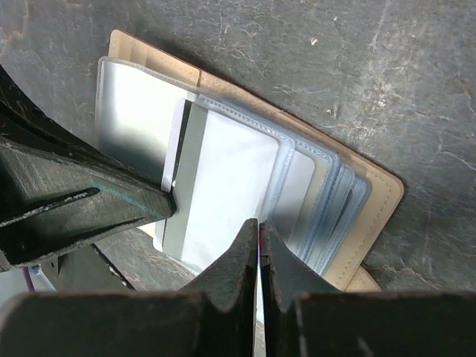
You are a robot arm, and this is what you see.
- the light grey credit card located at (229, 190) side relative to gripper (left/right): Left
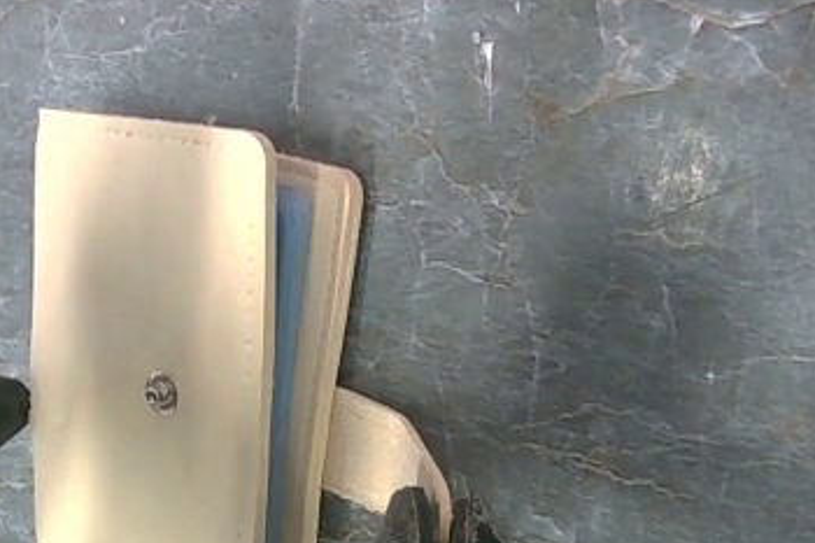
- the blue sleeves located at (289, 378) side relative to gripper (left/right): Left
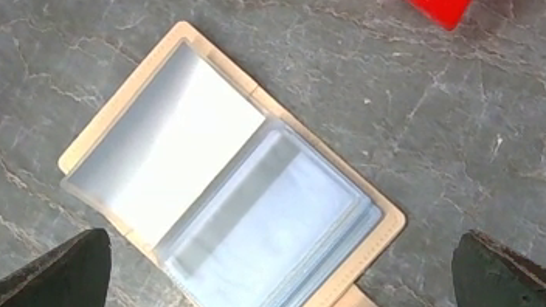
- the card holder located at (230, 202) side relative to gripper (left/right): Left
